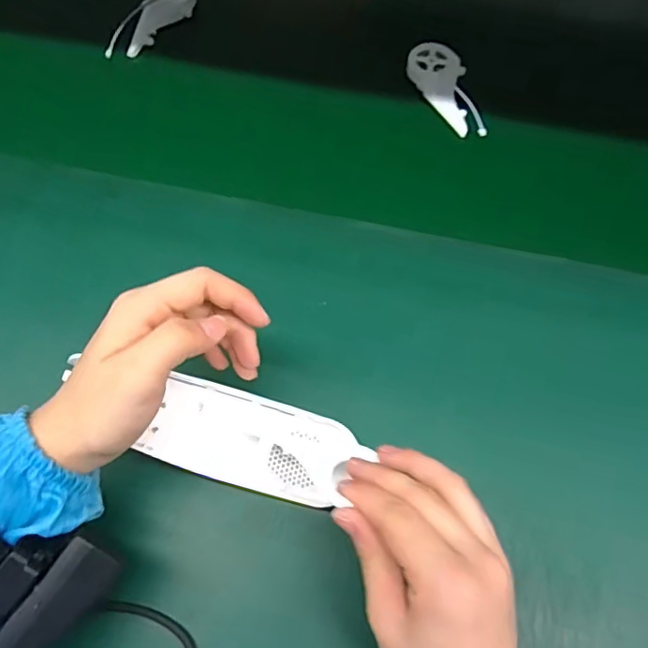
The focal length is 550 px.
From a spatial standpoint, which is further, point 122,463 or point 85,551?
point 122,463

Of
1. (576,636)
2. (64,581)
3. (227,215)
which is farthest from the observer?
(227,215)

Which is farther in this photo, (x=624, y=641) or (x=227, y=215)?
(x=227, y=215)

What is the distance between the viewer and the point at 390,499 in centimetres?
26.0

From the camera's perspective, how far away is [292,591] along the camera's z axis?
0.32m

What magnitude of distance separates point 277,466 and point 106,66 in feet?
1.30

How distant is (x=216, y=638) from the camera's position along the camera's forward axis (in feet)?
1.04

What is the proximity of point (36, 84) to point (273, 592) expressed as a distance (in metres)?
0.46

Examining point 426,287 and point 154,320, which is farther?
point 426,287

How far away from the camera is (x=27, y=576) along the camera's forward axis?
0.808 feet

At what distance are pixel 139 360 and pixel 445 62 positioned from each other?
0.39 meters

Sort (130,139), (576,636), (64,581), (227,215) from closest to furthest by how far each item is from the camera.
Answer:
1. (64,581)
2. (576,636)
3. (227,215)
4. (130,139)

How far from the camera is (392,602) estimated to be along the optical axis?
249mm

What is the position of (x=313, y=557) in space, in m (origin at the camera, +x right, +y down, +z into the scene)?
(-0.006, 0.139, 0.328)

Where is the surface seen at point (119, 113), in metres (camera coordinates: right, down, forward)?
(-0.194, -0.200, 0.525)

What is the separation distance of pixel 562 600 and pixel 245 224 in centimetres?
33.9

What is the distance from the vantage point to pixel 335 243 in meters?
0.47

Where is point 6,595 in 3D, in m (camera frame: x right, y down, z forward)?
(-0.141, 0.120, 0.245)

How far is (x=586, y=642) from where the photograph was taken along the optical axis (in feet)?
1.04

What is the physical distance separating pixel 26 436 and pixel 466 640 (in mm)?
214

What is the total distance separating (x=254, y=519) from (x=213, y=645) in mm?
71

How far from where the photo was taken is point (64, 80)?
49.5 cm

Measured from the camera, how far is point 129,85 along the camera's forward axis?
525 millimetres
